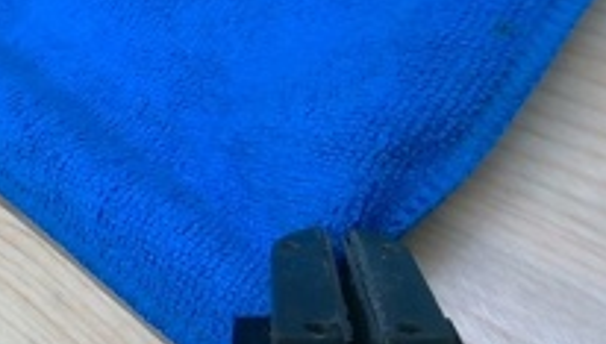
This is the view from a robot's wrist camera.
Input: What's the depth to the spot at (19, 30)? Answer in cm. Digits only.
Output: 17.1
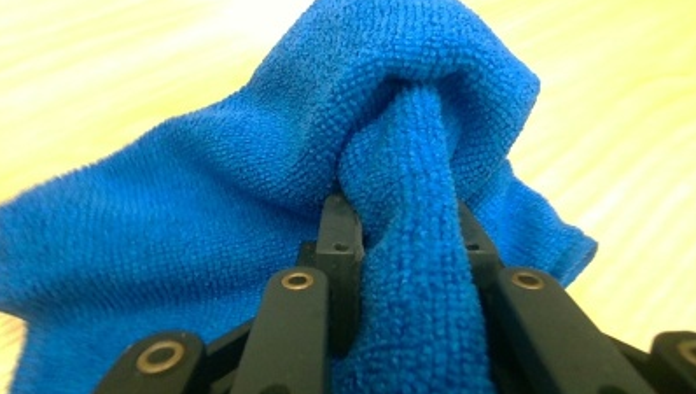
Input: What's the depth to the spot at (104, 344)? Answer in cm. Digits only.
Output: 8.8
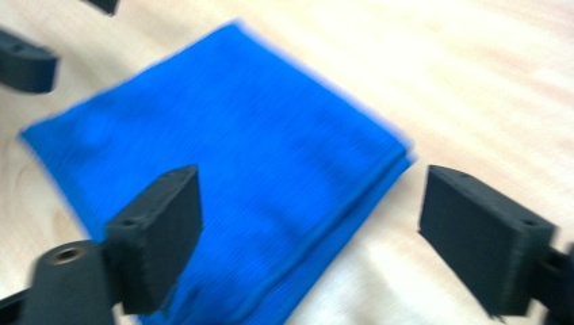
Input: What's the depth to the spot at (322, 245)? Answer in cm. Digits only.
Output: 13.2
